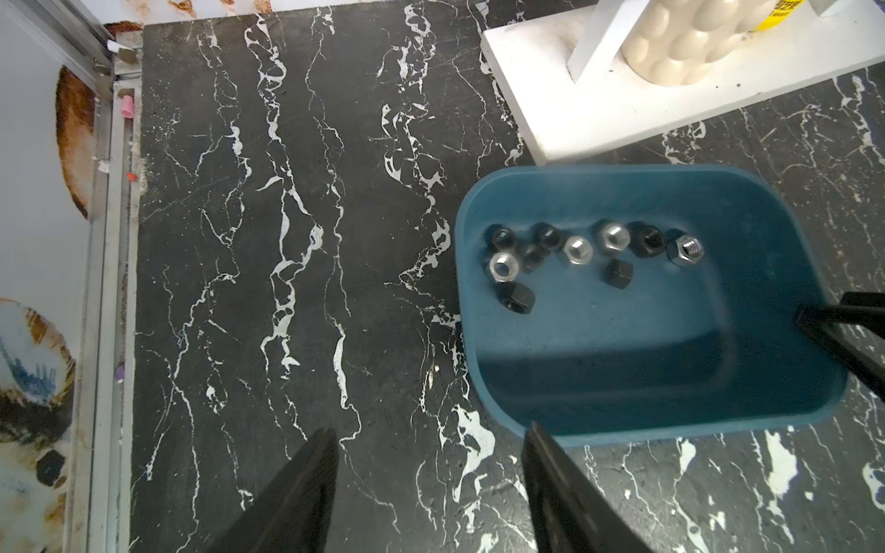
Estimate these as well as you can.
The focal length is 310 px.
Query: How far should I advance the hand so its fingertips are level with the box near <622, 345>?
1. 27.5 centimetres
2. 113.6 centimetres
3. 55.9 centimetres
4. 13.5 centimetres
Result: 4. 13.5 centimetres
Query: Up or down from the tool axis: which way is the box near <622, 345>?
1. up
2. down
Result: 2. down
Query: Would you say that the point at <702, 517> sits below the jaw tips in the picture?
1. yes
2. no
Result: 1. yes
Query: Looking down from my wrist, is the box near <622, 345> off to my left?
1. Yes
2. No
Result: 2. No
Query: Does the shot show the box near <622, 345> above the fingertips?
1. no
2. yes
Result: 2. yes
